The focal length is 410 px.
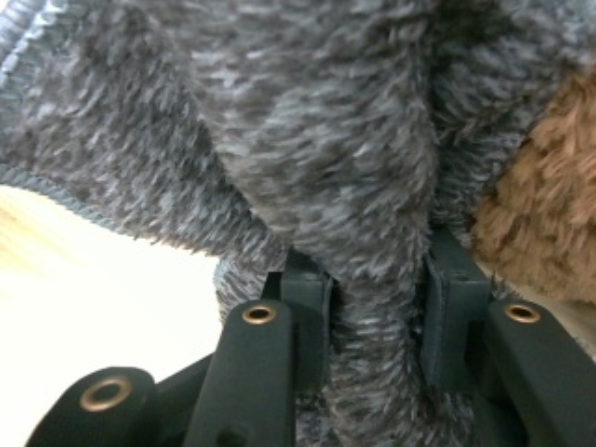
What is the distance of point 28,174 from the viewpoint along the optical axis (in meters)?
0.087

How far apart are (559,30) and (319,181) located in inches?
1.92

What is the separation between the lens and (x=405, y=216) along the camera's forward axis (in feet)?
0.250

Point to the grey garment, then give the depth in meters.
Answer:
(311, 112), 0.066 meters

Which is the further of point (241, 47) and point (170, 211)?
point (170, 211)

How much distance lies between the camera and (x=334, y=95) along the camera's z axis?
0.211ft

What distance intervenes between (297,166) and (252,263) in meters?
0.049

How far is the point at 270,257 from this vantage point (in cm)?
11.1

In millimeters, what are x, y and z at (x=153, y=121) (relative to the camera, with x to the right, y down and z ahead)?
(-30, -21, 87)

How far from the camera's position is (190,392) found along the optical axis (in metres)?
0.067

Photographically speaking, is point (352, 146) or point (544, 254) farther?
point (544, 254)

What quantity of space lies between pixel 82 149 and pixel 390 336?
74 millimetres

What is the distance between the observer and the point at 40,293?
18.5cm

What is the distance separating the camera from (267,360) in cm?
6.0

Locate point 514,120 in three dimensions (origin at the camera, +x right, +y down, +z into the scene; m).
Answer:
(0.045, -0.021, 0.079)

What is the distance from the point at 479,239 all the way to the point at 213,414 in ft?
0.283

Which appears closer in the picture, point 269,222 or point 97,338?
point 269,222

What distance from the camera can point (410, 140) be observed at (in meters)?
0.070
